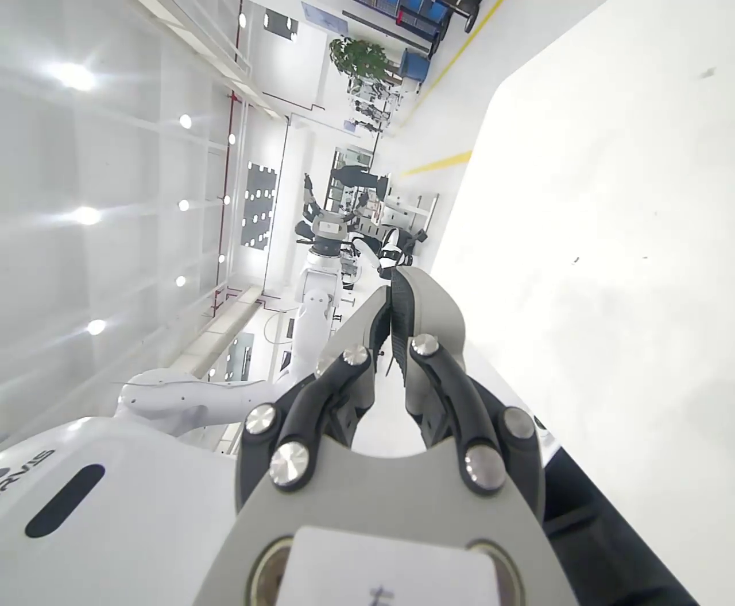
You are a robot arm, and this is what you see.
Find the real distance, not the image one, between point [112, 181] and the point at [603, 201]. Answer: About 681 centimetres apart.
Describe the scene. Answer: A grey and black two-finger gripper points into a large, bright room that appears sideways. A white robot with an arm is on the left, and a mostly bare white surface fills the right. More robotic equipment, a plant and ceiling lights are visible in the background.
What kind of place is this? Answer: A bright indoor robotics workspace
Can you tell if point [444, 335] is closer to the camera than point [273, 162]? (yes/no) Answer: yes
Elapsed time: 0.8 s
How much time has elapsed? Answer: 0.8 seconds have elapsed.
How much more distant than the point at [603, 201] is point [155, 427]? Answer: By about 11 centimetres.
By what amount is point [381, 49] deeper than point [610, 480]? Answer: Something like 409 centimetres.
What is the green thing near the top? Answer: A leafy plant
